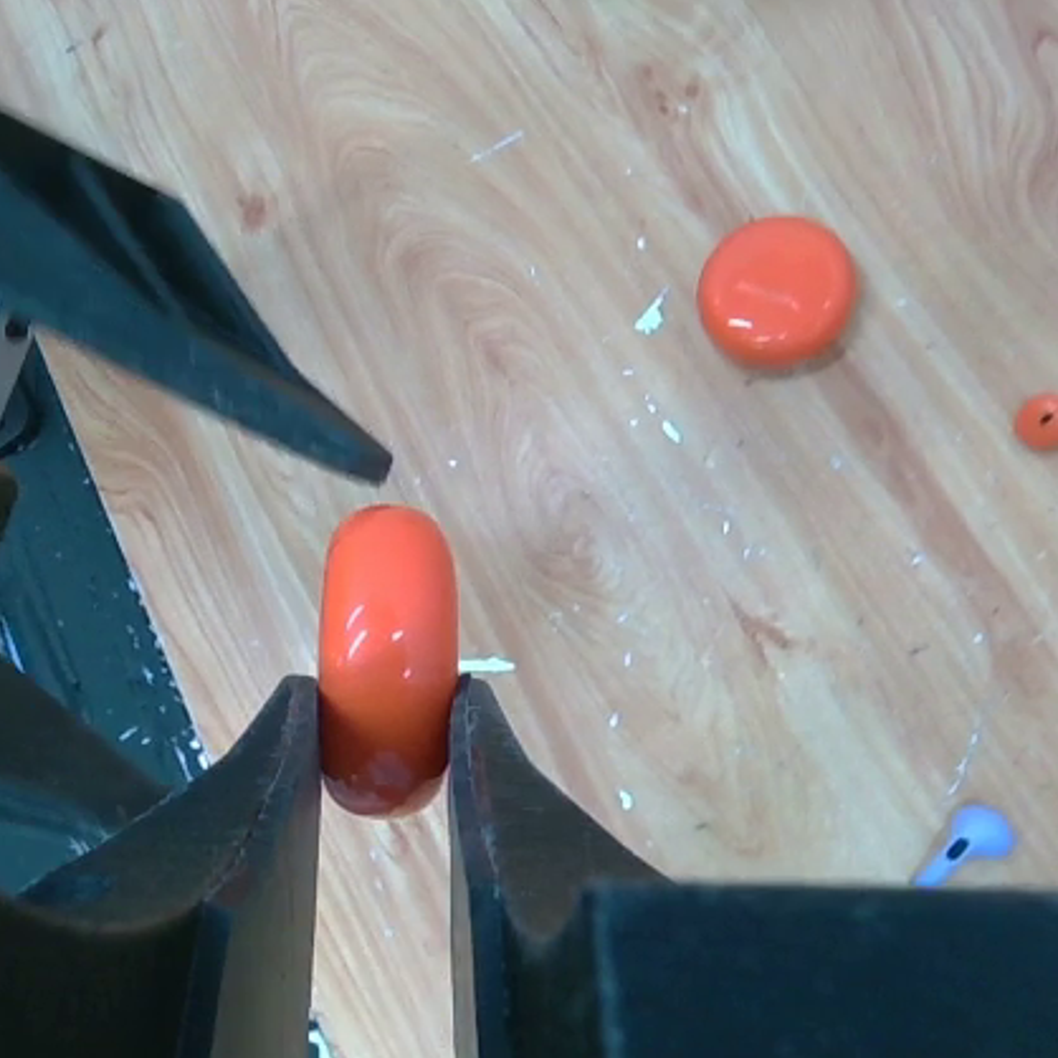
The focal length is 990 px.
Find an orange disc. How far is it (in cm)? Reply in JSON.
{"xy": [780, 279], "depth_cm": 31.2}
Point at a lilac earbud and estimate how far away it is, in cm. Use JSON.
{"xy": [983, 836], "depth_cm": 28.2}
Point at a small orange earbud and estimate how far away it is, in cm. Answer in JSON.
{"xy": [1051, 418], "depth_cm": 29.2}
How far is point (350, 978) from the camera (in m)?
0.35
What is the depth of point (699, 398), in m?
0.34
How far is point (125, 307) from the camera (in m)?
0.15
